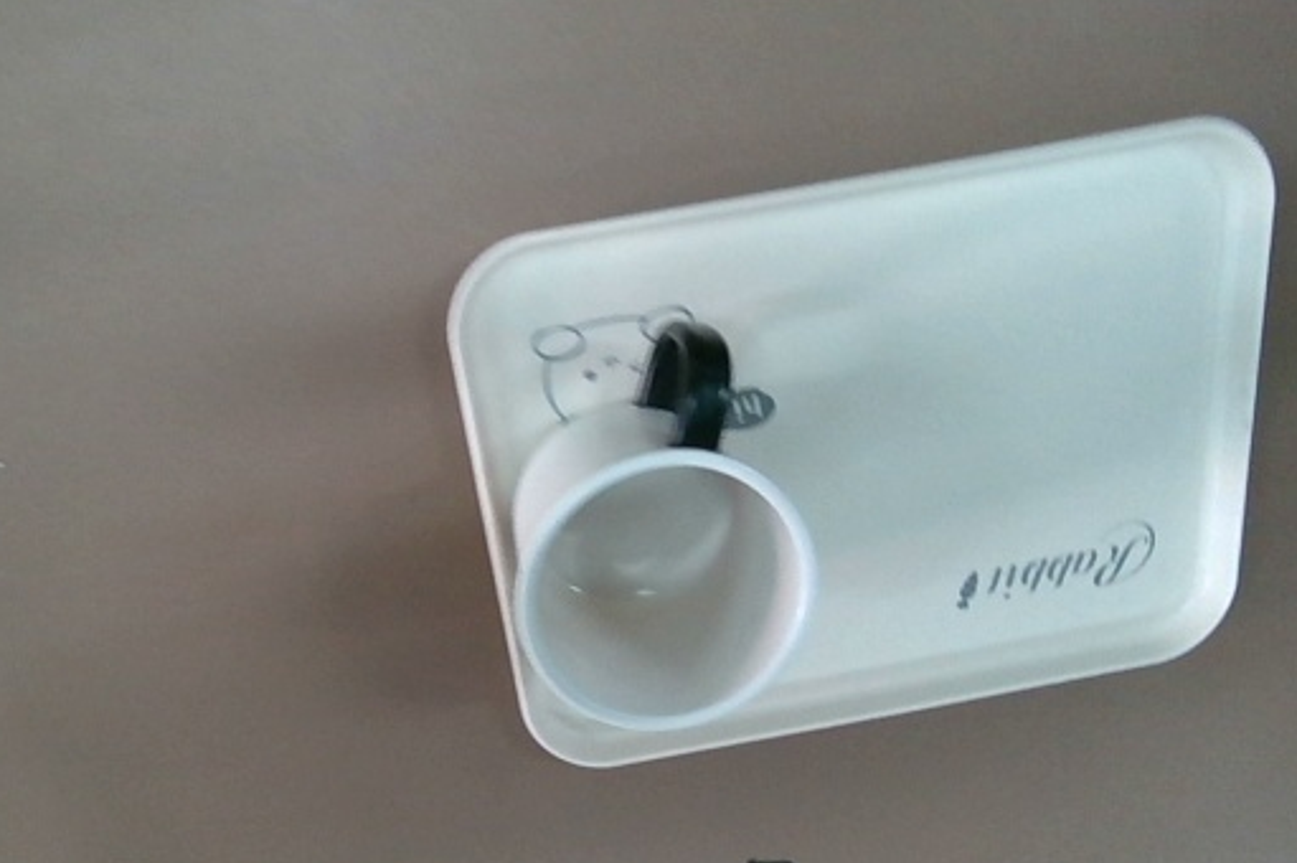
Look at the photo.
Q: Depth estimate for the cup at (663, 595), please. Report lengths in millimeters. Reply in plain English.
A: The cup at (663, 595) is at a depth of 396 millimeters.
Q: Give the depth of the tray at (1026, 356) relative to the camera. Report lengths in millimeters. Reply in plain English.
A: The tray at (1026, 356) appears at a camera distance of 380 millimeters.
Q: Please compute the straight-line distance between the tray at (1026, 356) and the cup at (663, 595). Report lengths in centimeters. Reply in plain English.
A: A straight line from the tray at (1026, 356) to the cup at (663, 595) would be 16.9 centimeters long.
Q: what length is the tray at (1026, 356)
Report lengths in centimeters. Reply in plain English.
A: Measured along its longest side, the tray at (1026, 356) is about 31.5 centimeters.
